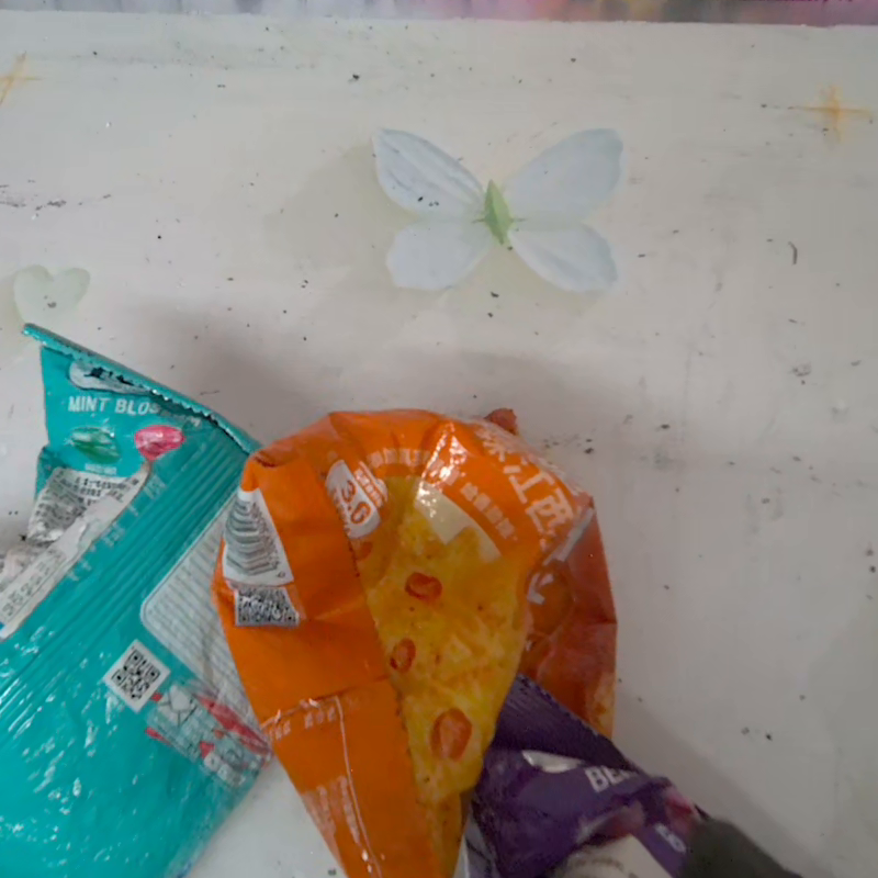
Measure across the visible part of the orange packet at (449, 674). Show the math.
True size ≈ 9.1 cm
Edge pixels: (285, 765), (608, 587)
Apparent size = √((608 − 285)² + (765 − 587)²) = 369 px
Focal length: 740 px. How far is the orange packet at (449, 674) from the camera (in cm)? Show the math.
Distance from the camera = focal length × true size ÷ apparent size = 740 × 9.1 ÷ 369 = 18.2 cm
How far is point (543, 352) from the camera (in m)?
0.270
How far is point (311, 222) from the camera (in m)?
0.309
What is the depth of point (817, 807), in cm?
20.0
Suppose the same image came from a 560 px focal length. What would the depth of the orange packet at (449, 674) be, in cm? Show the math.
Distance from the camera = focal length × true size ÷ apparent size = 560 × 9.1 ÷ 369 = 13.8 cm
